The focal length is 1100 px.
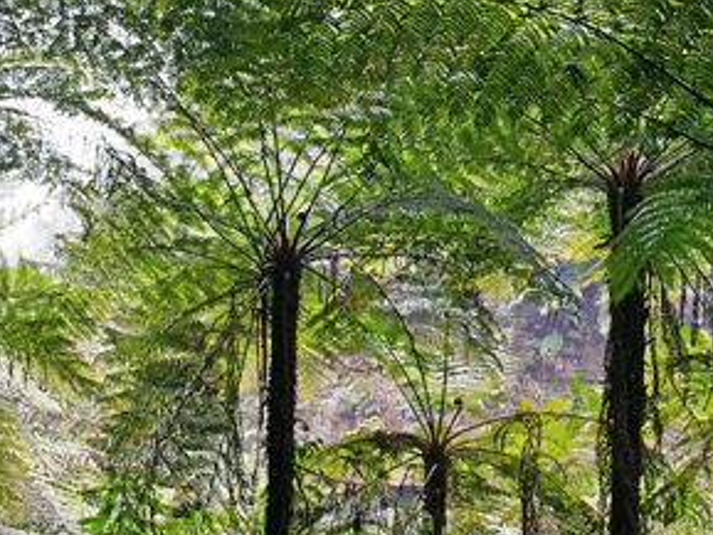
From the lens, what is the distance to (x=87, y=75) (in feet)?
15.8

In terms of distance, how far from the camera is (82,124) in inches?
186

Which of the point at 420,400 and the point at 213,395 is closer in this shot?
the point at 213,395

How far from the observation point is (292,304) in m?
3.81

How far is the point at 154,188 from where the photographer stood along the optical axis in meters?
4.48

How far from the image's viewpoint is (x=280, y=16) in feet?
11.5

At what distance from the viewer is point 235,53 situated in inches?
140

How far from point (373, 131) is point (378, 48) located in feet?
1.86

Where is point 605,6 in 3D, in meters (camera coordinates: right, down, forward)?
(0.67, -0.71, 2.97)

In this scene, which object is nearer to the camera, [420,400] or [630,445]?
[630,445]

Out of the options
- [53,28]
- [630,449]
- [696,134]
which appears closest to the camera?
[696,134]

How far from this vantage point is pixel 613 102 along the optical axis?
3.16m

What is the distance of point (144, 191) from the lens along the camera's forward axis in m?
4.44

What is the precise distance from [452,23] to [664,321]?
142 cm

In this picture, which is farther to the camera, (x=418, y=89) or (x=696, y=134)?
(x=418, y=89)

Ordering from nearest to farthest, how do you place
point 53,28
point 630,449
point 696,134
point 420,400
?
point 696,134 → point 630,449 → point 53,28 → point 420,400

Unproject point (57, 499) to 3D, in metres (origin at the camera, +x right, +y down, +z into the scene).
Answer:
(-1.93, 1.49, 7.17)

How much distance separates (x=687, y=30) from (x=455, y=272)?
6.14 feet

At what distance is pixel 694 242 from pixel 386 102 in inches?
47.2

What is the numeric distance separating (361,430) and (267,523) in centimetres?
214

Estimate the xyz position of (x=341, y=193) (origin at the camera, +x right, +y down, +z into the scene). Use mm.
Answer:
(-57, -287, 4257)

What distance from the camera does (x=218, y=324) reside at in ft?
14.6

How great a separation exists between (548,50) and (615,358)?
1113mm
